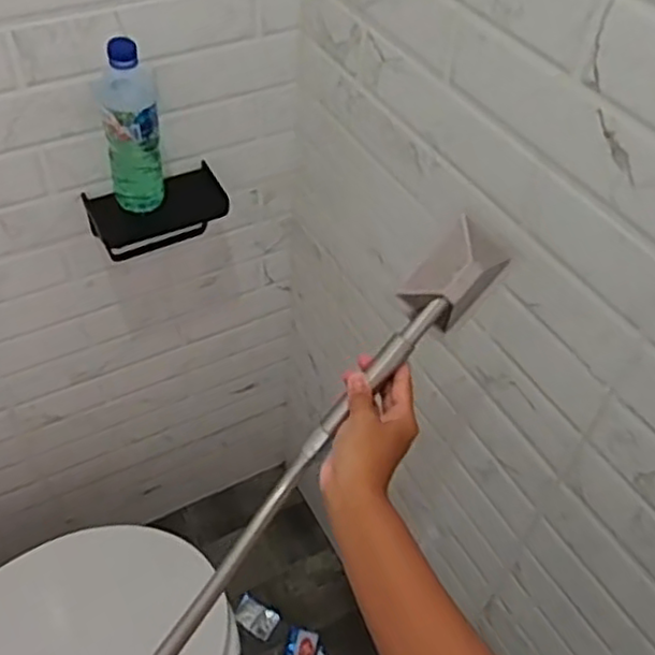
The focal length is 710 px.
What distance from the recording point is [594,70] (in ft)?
1.79

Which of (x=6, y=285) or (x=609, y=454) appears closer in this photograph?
(x=609, y=454)

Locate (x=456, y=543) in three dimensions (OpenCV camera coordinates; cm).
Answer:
(18.3, 30.7, 101.8)

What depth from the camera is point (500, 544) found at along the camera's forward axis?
35.74 inches

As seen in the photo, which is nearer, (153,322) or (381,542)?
(381,542)

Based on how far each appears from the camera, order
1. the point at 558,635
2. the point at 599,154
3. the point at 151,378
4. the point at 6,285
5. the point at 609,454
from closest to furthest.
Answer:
the point at 599,154, the point at 609,454, the point at 558,635, the point at 6,285, the point at 151,378

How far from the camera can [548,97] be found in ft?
1.95

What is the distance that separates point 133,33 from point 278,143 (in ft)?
0.94

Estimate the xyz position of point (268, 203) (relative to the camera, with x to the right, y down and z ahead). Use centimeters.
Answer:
(-9.2, -19.4, 111.3)

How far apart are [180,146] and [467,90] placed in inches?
16.35

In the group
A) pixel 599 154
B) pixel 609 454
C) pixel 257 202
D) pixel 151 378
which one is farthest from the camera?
pixel 151 378

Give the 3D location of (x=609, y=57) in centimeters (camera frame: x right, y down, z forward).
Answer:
(20.6, -19.8, 53.2)

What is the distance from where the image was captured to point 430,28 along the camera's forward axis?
0.69 m

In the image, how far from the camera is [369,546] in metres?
0.49

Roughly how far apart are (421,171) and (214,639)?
0.72 meters

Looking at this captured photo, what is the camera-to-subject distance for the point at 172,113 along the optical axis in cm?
89.9

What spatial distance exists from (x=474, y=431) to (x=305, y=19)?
55.1cm

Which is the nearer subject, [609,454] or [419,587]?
[419,587]

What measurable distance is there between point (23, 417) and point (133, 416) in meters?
0.21

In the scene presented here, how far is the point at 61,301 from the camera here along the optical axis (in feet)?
3.38

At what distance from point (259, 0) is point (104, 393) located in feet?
2.26

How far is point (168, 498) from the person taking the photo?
1412 mm

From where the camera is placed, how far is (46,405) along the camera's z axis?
45.69 inches
